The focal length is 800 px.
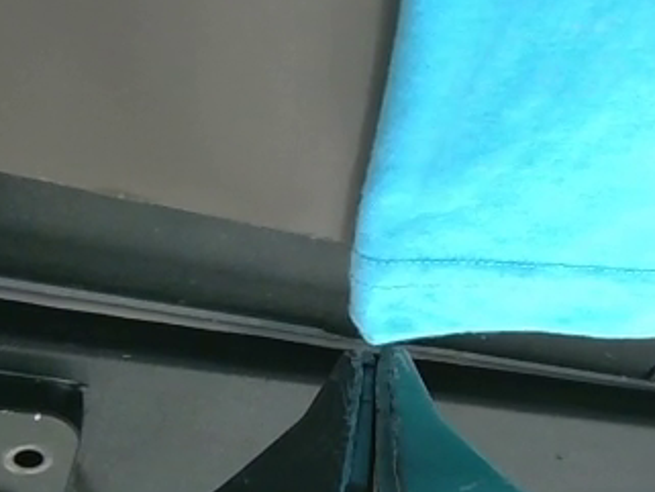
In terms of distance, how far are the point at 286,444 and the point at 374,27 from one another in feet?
0.265

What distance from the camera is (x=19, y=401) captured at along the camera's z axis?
0.175 m

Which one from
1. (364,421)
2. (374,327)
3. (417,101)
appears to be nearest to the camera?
(364,421)

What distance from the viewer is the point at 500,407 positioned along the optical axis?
218 mm

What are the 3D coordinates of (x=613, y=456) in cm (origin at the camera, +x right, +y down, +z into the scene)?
(8.9, 6.6, 24.3)

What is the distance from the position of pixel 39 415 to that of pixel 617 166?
0.452ft

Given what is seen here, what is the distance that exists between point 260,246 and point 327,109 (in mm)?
43

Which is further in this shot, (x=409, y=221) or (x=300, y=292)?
(x=300, y=292)

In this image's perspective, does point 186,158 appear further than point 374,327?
No

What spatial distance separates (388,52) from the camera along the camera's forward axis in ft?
0.487

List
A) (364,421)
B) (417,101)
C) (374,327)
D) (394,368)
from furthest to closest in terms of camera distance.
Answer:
(374,327) → (417,101) → (394,368) → (364,421)

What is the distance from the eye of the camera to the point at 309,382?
0.197 metres

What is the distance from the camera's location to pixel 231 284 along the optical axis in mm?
191

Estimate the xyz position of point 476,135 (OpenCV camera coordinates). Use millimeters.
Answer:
(31, -23, 163)

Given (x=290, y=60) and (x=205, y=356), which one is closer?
(x=290, y=60)

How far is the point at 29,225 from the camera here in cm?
17.1

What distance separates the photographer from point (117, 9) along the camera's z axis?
13.5cm

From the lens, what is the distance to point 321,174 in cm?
16.2

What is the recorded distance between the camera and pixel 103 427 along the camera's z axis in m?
0.191

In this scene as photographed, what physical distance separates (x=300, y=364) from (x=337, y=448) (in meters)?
0.104

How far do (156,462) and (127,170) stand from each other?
0.278 feet

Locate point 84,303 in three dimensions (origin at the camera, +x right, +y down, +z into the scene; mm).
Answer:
(-56, 13, 186)

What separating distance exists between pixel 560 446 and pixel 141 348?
12.7 cm
